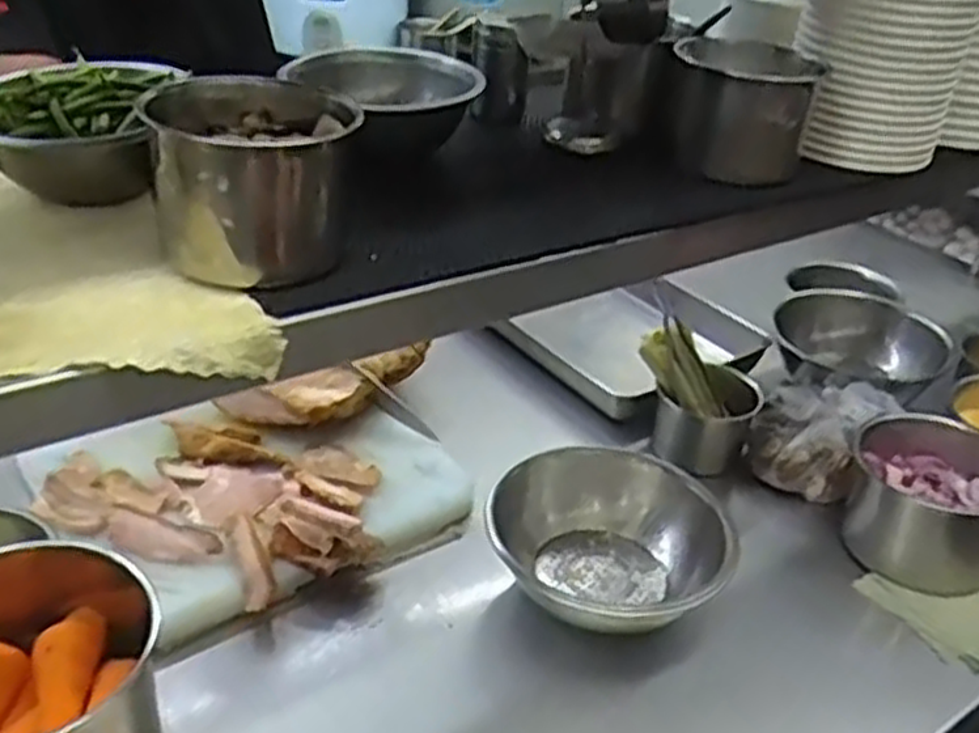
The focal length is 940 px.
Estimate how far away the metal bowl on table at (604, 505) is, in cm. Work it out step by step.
Endpoints: (487, 537), (738, 537)
Physical size: about 23.8 cm
Size in pixels = 738 - 487 = 251 px
Distance from the camera = focal length * physical size / size in pixels = 940 * 23.8 / 251 = 89.1 cm
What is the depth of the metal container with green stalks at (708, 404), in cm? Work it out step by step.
Endpoints: (638, 349), (745, 438)
Physical size: about 16.2 cm
Size in pixels = sqrt((745 - 638)^2 + (438 - 349)^2) = 139 px
Distance from the camera = focal length * physical size / size in pixels = 940 * 16.2 / 139 = 109.6 cm
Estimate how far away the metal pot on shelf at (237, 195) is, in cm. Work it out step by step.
Endpoints: (139, 117), (364, 117)
Physical size: about 13.1 cm
Size in pixels = 364 - 139 = 225 px
Distance from the camera = focal length * physical size / size in pixels = 940 * 13.1 / 225 = 54.7 cm
